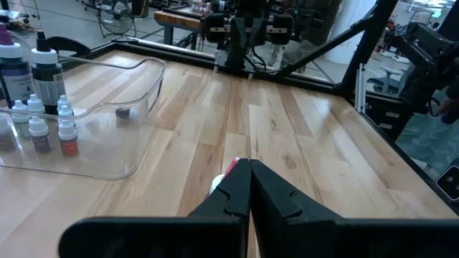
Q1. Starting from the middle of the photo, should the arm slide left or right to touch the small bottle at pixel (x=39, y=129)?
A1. left

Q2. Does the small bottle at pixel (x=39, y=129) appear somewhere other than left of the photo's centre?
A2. no

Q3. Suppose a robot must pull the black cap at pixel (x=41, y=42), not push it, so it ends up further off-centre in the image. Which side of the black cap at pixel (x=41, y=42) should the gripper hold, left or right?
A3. left

